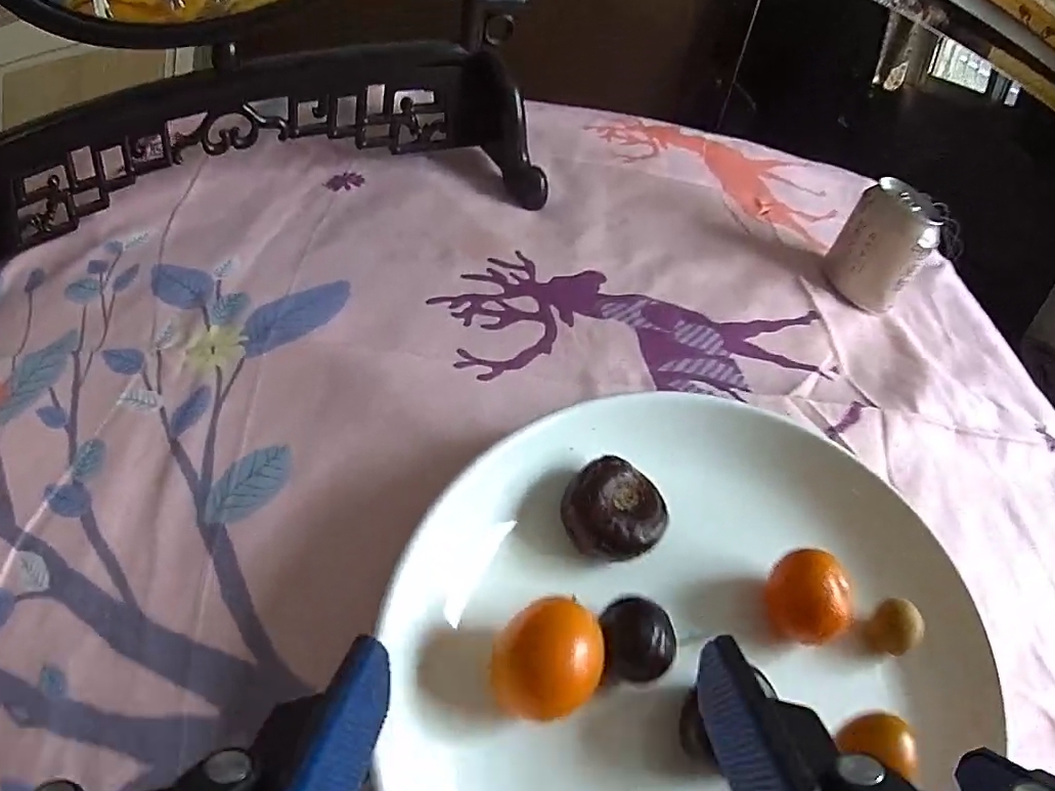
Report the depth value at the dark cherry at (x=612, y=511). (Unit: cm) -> ~22.9 centimetres.
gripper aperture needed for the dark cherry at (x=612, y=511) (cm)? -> ~3.8 centimetres.
